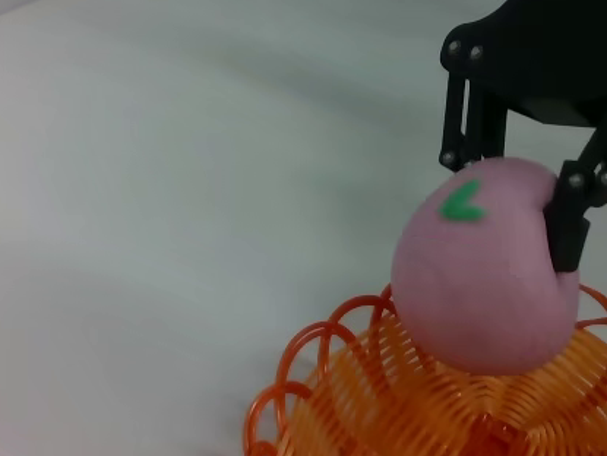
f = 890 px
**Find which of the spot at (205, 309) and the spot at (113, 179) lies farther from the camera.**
The spot at (113, 179)

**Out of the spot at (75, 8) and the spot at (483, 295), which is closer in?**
The spot at (483, 295)

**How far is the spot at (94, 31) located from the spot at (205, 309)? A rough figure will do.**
Roughly 28 centimetres

